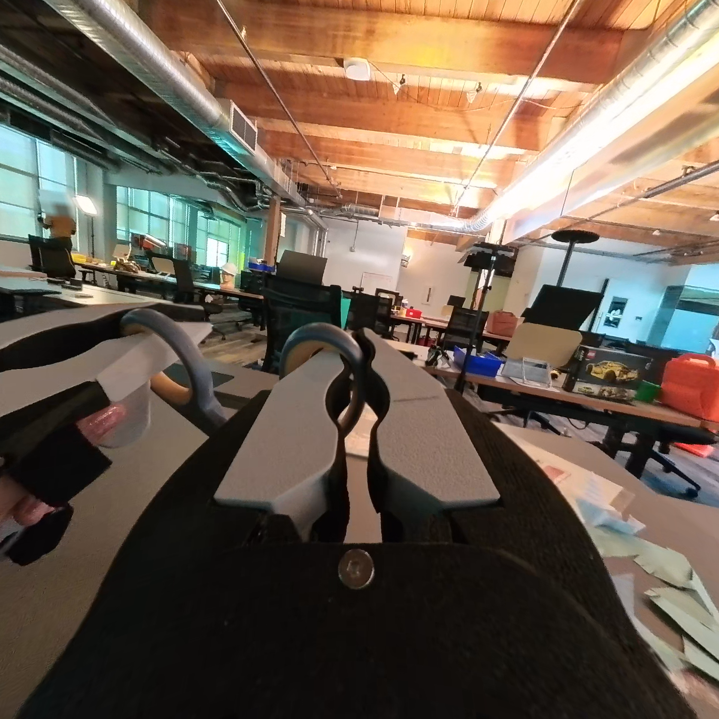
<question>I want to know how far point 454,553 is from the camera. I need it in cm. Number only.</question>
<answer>5.2</answer>
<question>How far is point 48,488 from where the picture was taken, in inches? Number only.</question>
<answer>4.7</answer>
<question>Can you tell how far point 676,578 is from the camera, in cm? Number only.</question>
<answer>27.6</answer>
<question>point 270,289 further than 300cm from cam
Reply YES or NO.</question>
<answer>NO</answer>
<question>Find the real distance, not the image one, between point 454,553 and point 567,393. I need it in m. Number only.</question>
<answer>1.945</answer>
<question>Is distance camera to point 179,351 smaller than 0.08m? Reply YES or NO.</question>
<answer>NO</answer>
